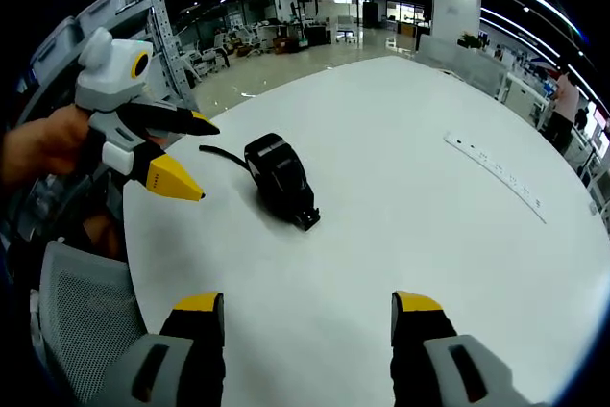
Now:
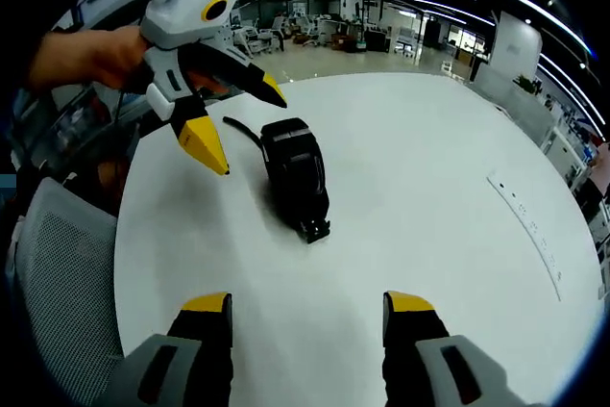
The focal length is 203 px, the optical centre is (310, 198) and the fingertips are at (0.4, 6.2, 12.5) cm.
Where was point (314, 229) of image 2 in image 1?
[308, 218]
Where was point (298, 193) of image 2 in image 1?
[287, 193]
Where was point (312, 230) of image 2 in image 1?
[306, 219]
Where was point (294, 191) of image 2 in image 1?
[284, 191]
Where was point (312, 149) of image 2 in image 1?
[291, 155]
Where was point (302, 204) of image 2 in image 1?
[291, 200]
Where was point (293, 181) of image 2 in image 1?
[281, 184]
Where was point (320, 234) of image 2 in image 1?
[313, 220]
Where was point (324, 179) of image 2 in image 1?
[305, 176]
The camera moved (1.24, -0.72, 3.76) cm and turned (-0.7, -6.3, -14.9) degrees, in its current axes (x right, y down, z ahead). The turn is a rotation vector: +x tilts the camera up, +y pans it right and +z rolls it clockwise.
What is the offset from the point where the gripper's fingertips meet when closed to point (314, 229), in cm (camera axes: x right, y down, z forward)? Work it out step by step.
In image 1: (308, 218)
Lens distortion: small
Without the rotation = (308, 218) rotated by (0.7, 6.3, 14.9) degrees = (325, 217)
Shift in y = 217 - 229 = -12 px
Pixels from centre = 217 - 198 = 19 px
Depth = (focal length · move down - pixels from centre · move ahead) / shift = (203 · (-0.72) - 19 · 3.76) / (-12) = (-146.16 - 71.44) / (-12) = -217.6 / (-12) = 18.1 cm
Right of the camera = (x - centre x) · depth / focal length = (314 - 310) · 18.1 / 203 = 0.4 cm
Down from the camera = (y - centre y) · depth / focal length = (229 - 198) · 18.1 / 203 = 2.8 cm
Offset = (right, down, depth) - fingertips = (0.4, 2.8, 18.1) - (0.4, 6.2, 12.5) = (0.0, -3.4, 5.6) cm
Is that point where the fingertips would close? no
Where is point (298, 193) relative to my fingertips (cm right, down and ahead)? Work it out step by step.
In image 1: (287, 193)
Lens distortion: small
Without the rotation = (287, 193) rotated by (0.7, 6.3, 14.9) degrees = (312, 188)
Shift in x = 312 - 298 = 14 px
Pixels from centre = 312 - 310 = 2 px
Depth = (focal length · move right - pixels from centre · move ahead) / shift = (203 · 1.24 - 2 · 3.76) / 14 = (251.72 - 7.52) / 14 = 244.2 / 14 = 17.4 cm
Right of the camera = (x - centre x) · depth / focal length = (298 - 310) · 17.4 / 203 = -1.0 cm
Down from the camera = (y - centre y) · depth / focal length = (193 - 198) · 17.4 / 203 = -0.4 cm
Offset = (right, down, depth) - fingertips = (-1.0, -0.4, 17.4) - (0.4, 6.2, 12.5) = (-1.4, -6.6, 4.9) cm
Is that point where the fingertips would close? no
